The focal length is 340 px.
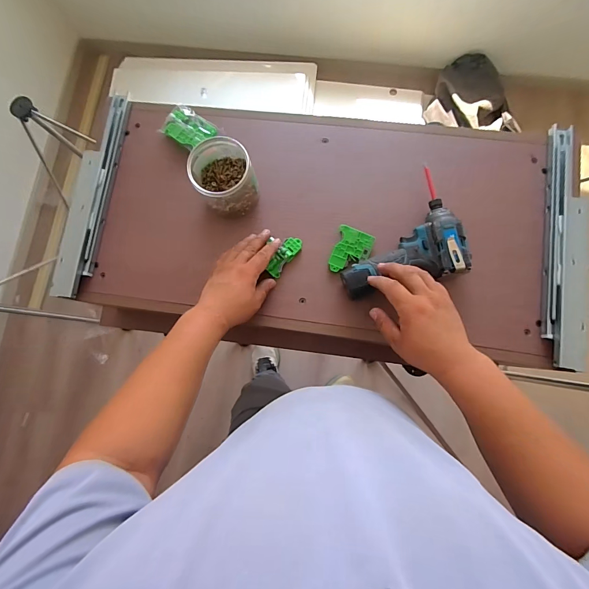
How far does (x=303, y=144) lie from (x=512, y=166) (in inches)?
15.22

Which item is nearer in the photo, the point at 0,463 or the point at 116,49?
the point at 0,463

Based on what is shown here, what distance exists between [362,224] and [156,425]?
0.440 m

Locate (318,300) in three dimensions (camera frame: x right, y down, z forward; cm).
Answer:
(4.1, 1.0, 57.1)

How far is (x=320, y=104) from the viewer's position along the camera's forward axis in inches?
65.35

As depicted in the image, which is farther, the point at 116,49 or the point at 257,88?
the point at 116,49

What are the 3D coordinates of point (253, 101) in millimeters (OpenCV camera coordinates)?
(-196, -918, 1605)

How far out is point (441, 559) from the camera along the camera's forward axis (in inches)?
8.64

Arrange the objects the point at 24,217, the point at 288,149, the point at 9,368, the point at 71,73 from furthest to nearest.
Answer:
the point at 71,73 > the point at 24,217 > the point at 9,368 > the point at 288,149

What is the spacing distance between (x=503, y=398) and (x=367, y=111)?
1.592 meters

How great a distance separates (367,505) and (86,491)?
243mm

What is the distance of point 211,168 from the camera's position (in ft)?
1.929

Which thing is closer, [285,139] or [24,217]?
[285,139]

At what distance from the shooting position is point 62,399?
1594 millimetres

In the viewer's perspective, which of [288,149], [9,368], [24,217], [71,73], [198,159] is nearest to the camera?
[198,159]

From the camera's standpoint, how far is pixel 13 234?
1635 mm

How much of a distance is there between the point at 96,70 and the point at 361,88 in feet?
4.969

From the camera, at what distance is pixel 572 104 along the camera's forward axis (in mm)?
1689

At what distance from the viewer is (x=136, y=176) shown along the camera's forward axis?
0.647m

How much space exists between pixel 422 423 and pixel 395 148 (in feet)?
3.618

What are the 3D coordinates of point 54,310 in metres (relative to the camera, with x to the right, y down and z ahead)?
(-1.111, 0.076, 1.564)

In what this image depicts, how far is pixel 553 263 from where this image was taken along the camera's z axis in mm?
541

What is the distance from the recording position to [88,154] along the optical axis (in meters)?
0.636
